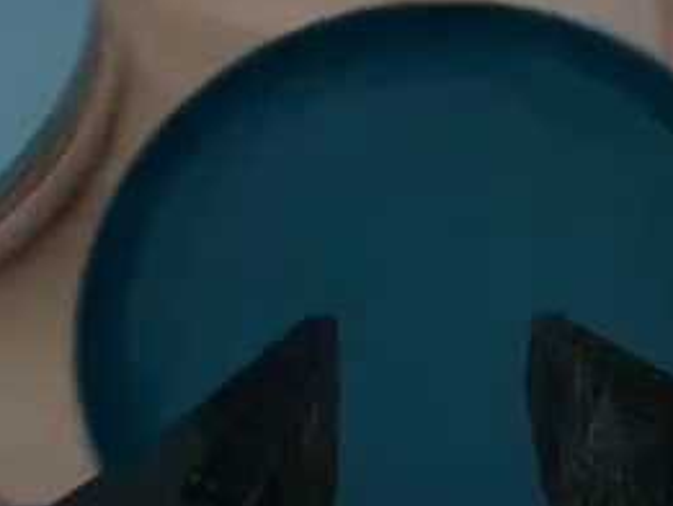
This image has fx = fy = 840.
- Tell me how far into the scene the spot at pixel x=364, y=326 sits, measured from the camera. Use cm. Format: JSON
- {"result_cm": 25.8}
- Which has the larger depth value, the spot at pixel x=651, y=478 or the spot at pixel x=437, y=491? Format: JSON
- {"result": "spot at pixel x=437, y=491"}
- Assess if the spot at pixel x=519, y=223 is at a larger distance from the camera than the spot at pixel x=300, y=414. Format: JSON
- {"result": true}
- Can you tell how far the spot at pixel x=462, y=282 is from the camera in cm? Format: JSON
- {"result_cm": 25.9}
